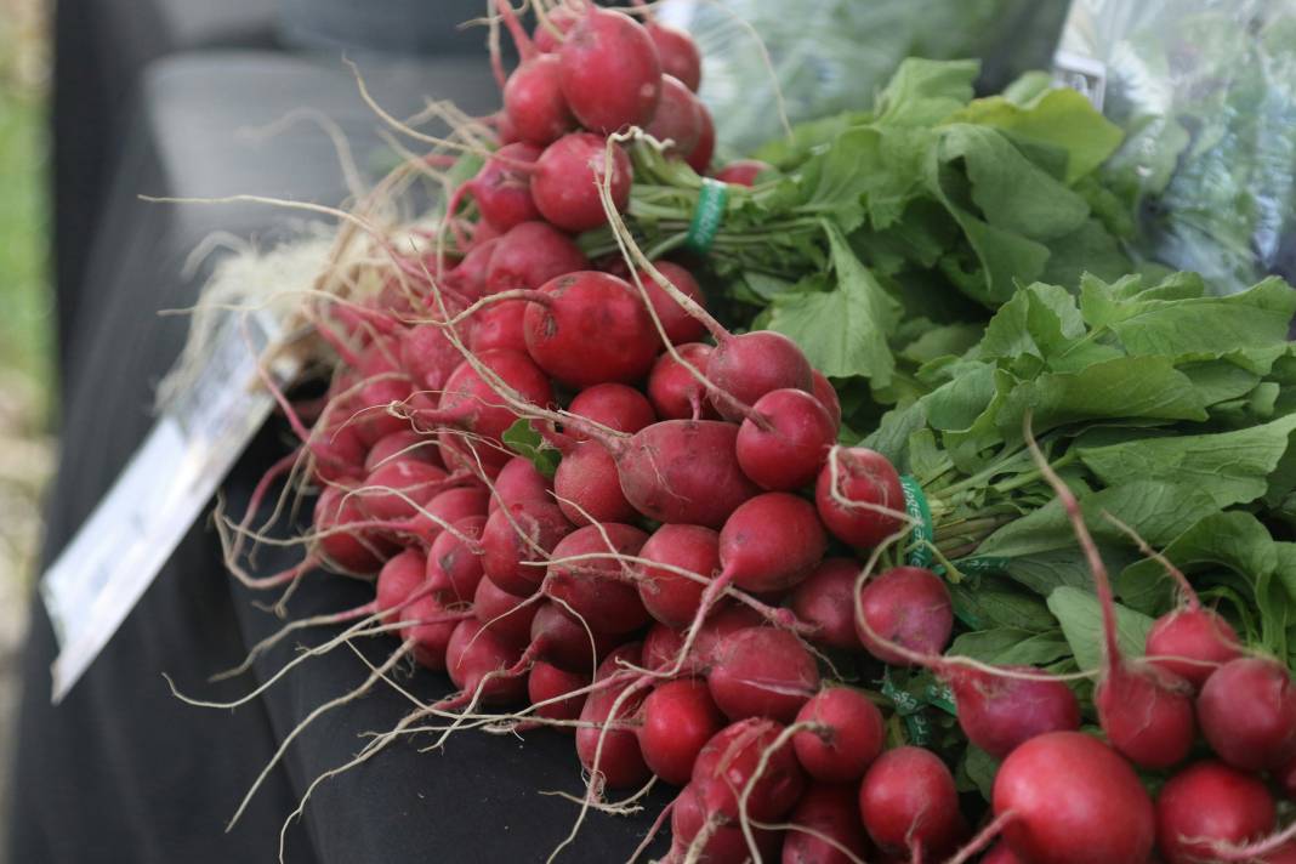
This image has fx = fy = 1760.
grip width for the radish near <590, 330> - 0.030 m
the red radish near <612, 738> long side - 0.033 m
the single round radish near <609, 72> width - 0.028 m
proximity winner the red radish near <612, 738> vs the price tag - the red radish
